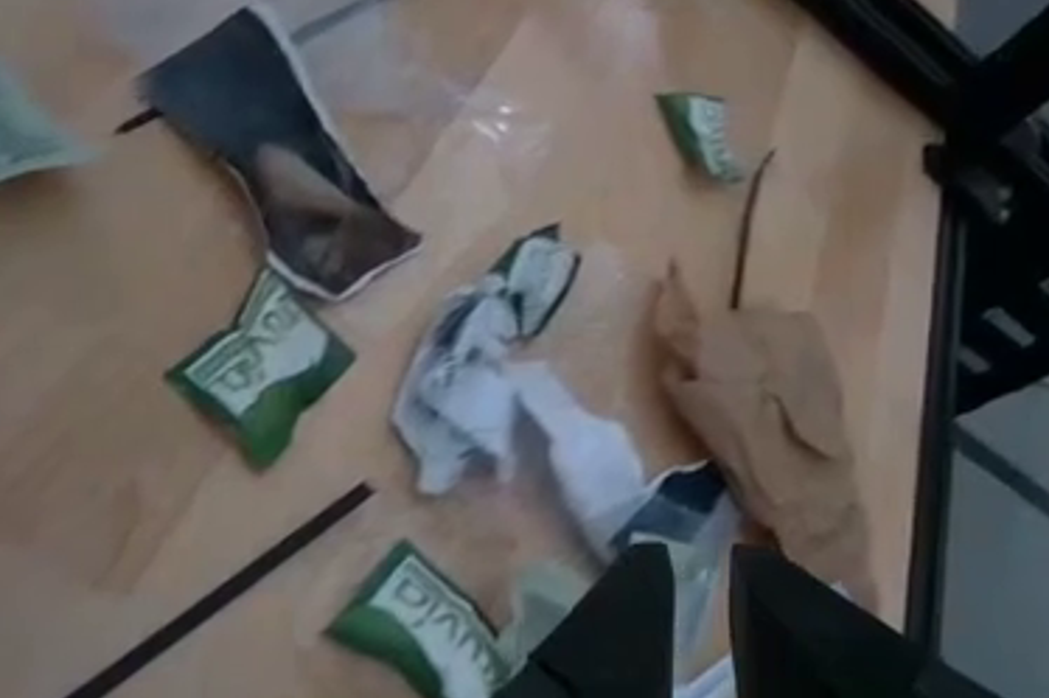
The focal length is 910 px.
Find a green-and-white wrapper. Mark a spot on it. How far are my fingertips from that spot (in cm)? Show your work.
Where the fingertips would meet: pixel (708, 588), depth: about 11.0 cm
Green-and-white wrapper: pixel (265, 368), depth: about 25.1 cm
Forward = object depth - fingertip depth = 25.1 - 11.0 = 14.1 cm
Right of the fingertips: about -10.9 cm
Down from the fingertips: about -3.6 cm
Total distance = sqrt(forward^2 + right^2 + down^2) = sqrt(14.1^2 + (-10.9)^2 + (-3.6)^2) = 18.2 cm
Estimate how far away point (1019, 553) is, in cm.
176.3
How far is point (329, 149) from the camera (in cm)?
29.2
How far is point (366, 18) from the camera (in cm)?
33.6
